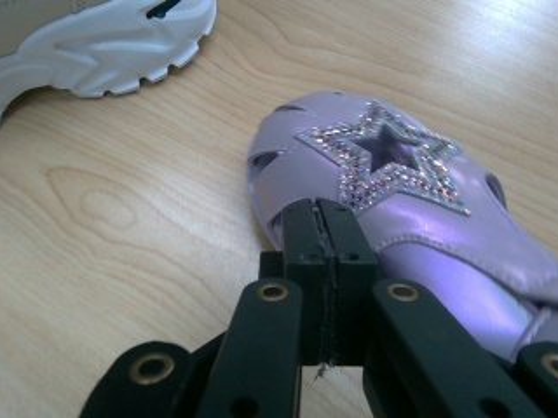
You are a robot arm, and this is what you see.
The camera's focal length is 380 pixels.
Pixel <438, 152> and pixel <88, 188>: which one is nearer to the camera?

From the camera's viewpoint, the closer of pixel <438, 152> and pixel <88, 188> is pixel <438, 152>.

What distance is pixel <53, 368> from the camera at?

Pixel <53, 368> has a depth from the camera of 12.4 centimeters.

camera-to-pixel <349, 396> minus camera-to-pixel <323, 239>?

Compared with pixel <323, 239>, pixel <349, 396> is farther from the lens by 3.5 centimeters.

